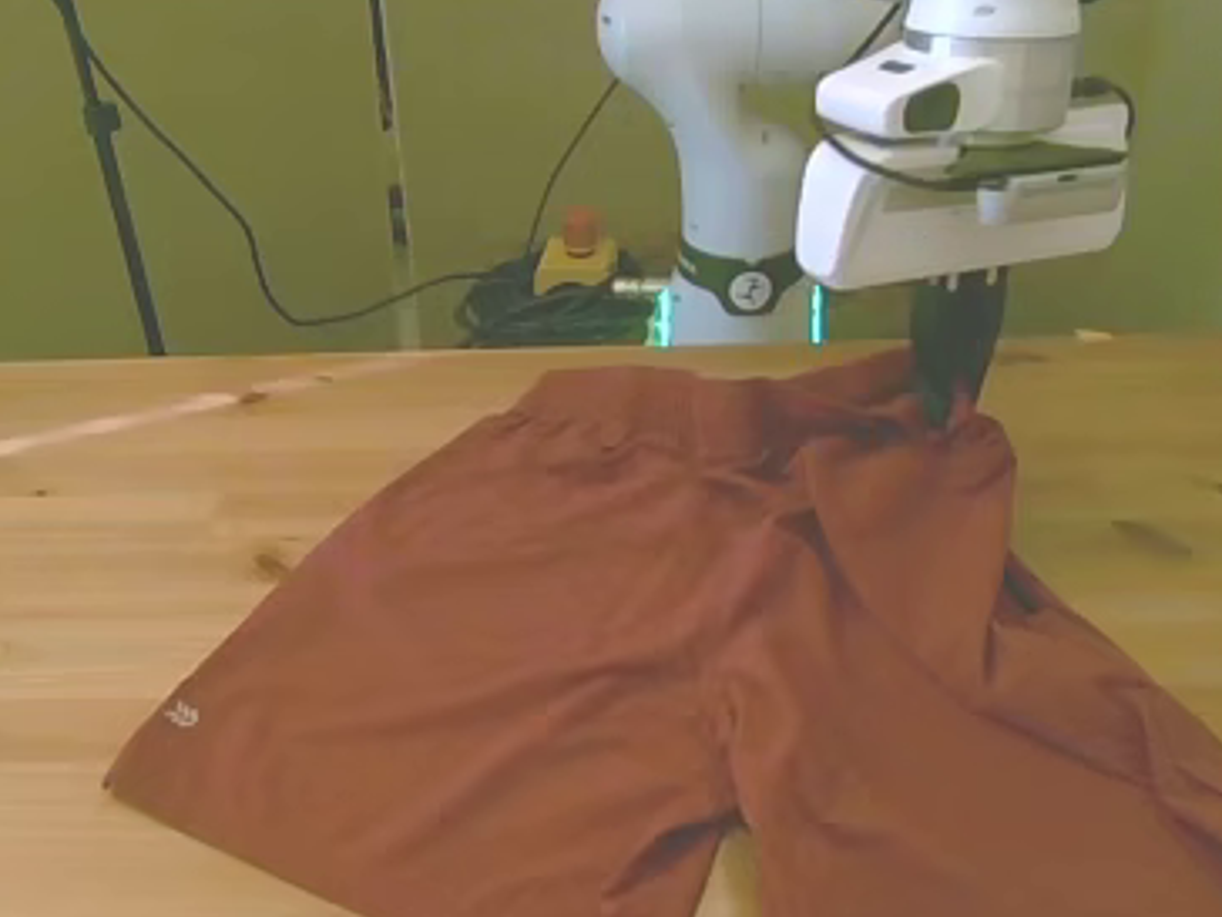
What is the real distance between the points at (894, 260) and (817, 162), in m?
0.07
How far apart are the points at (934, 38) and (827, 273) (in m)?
0.13
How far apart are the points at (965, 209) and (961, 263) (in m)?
0.03
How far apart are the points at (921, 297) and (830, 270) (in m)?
0.09
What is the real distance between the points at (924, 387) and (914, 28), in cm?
20.5
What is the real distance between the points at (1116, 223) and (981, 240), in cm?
9.3
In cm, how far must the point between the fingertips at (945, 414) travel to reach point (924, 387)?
2.1
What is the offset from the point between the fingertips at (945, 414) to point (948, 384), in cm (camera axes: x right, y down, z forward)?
-0.5, -1.7, -2.4
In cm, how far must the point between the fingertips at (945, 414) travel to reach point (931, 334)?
5.7
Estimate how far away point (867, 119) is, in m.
0.65
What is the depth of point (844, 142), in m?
0.67
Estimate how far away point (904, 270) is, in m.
0.69
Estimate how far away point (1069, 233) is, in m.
0.73
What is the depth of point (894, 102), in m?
0.64
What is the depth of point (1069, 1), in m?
0.64
